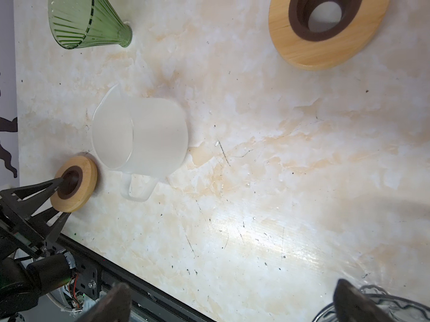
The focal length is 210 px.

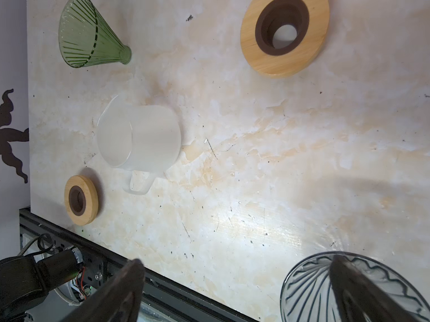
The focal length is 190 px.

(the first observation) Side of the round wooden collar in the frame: right.
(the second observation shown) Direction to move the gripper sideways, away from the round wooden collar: left.
